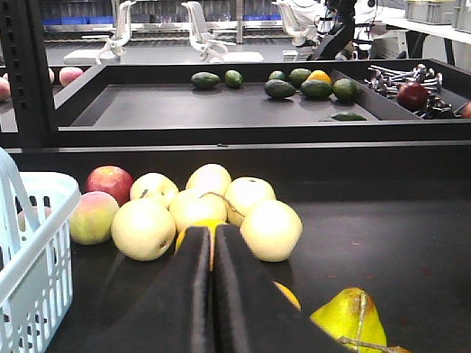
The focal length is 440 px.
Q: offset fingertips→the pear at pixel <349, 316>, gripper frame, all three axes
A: 128 millimetres right, 213 millimetres down and 216 millimetres forward.
